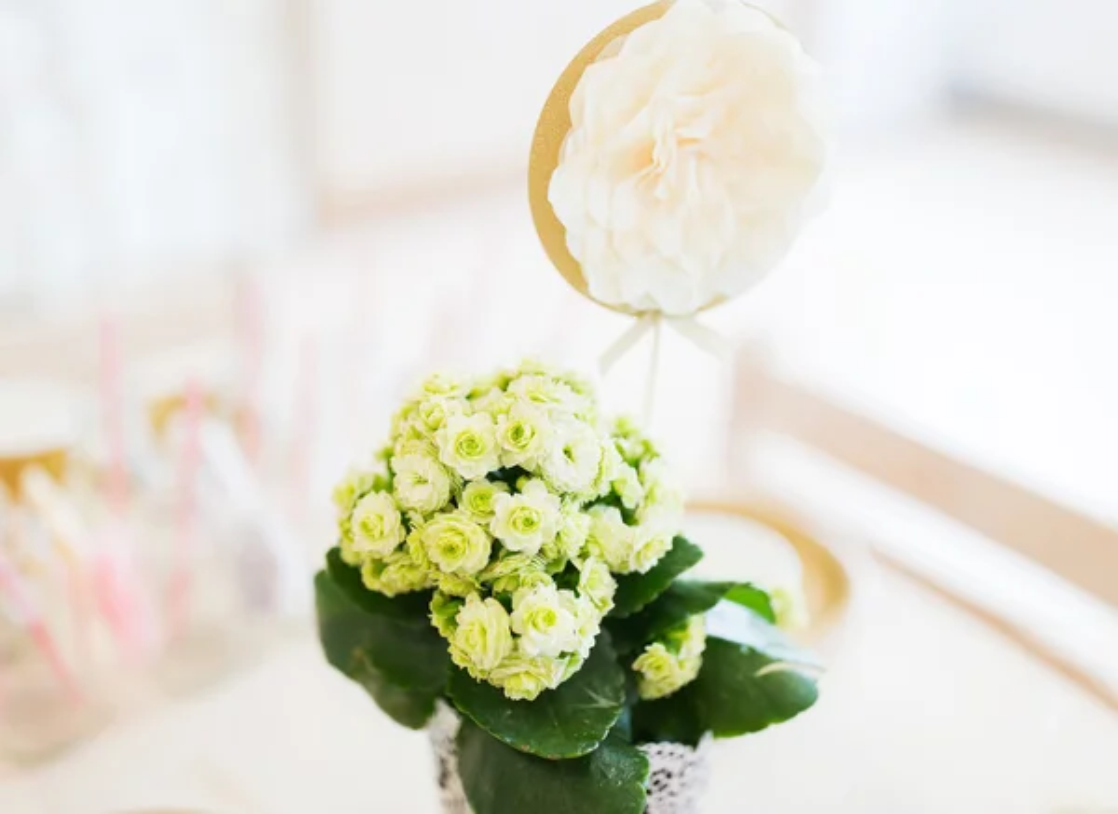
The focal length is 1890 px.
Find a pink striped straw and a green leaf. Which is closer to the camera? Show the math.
Pink striped straw: at (187, 507), depth ≈ 113.2 cm
Green leaf: at (552, 710), depth ≈ 76.0 cm
Comparison: 76.0 < 113.2
Closer to the camera: green leaf
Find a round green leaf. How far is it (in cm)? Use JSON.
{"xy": [727, 697], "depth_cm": 80.7}
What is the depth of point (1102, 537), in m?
1.099
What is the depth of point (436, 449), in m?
0.760
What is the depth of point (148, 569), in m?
1.218
